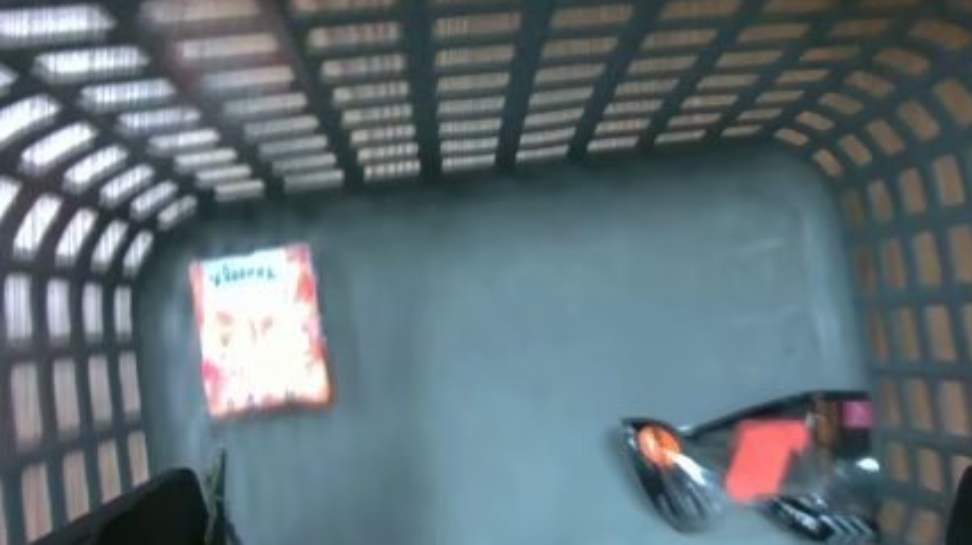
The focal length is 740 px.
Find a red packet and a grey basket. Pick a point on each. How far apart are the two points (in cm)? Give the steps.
Red packet: pixel (264, 330), depth ≈ 32.2 cm
Grey basket: pixel (534, 135), depth ≈ 33.6 cm
Gap across the image ≈ 14.7 cm
Depth gap = 33.6 - 32.2 = 1.4 cm
Total distance = √(gap across the image² + depth gap²) = √(14.7² + 1.4²) = 14.8 cm
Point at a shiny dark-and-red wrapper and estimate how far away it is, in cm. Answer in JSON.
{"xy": [750, 468], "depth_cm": 38.6}
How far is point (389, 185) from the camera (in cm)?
36.0
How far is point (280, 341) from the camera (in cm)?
32.2
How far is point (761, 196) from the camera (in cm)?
40.8
